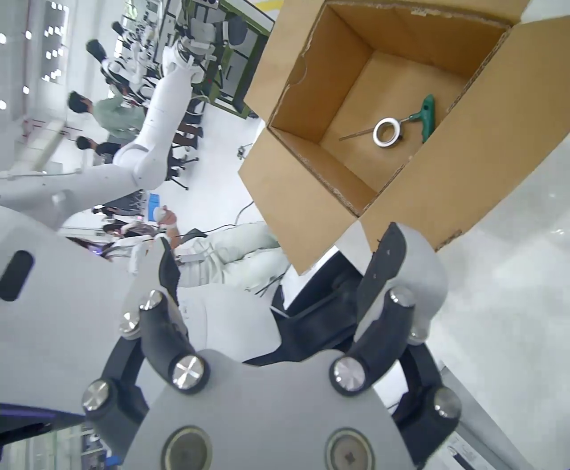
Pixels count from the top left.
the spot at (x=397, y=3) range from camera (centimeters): 23
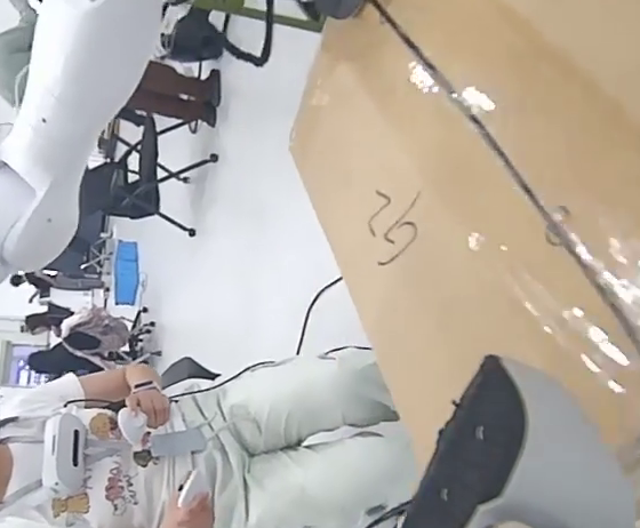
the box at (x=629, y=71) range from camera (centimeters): 18
